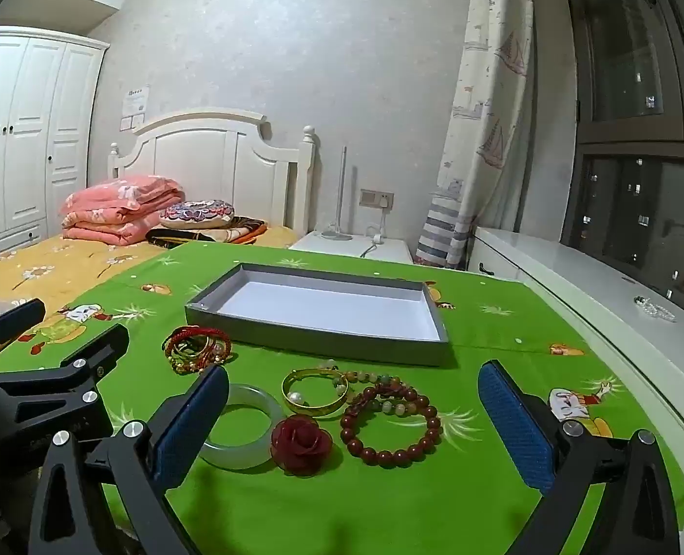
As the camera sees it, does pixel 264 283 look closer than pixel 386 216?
Yes

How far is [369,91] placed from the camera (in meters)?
1.361

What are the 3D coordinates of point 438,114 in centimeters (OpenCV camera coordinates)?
(49.7, -85.9, 134.9)

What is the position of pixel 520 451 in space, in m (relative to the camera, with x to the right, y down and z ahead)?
(0.053, 0.052, 0.067)

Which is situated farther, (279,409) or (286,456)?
(279,409)

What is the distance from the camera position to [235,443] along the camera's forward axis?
0.191 m

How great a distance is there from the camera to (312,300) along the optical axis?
43.0 centimetres

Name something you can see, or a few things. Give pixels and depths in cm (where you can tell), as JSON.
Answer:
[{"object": "pale jade bangle", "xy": [242, 460]}, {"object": "white sill", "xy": [596, 272]}, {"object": "shallow grey box", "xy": [332, 346], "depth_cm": 30.3}, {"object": "gold bangle", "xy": [318, 411]}]

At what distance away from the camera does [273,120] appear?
57.94 inches

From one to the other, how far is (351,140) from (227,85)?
33.35 inches

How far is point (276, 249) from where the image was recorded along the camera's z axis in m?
0.662

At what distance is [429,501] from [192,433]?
166 millimetres

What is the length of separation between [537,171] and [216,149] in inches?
63.94

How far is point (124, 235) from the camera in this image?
3.912 feet

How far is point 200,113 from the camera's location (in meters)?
1.433

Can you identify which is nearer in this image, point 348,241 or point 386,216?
point 348,241

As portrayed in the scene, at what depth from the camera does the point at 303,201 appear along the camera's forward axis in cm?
155.9

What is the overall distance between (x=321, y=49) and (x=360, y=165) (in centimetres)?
72.9
